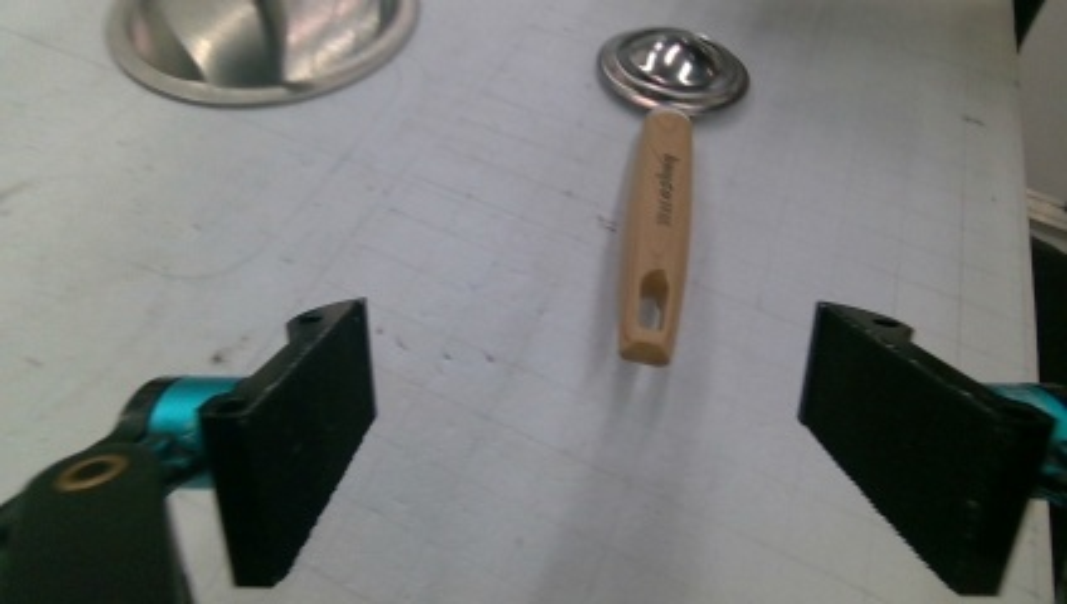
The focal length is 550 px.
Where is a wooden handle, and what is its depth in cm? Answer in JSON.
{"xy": [660, 187], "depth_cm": 19.7}
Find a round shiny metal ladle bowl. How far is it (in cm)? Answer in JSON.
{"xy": [668, 69], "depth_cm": 26.0}
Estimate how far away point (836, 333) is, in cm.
9.0
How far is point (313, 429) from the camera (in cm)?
8.0
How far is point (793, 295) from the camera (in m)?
0.203
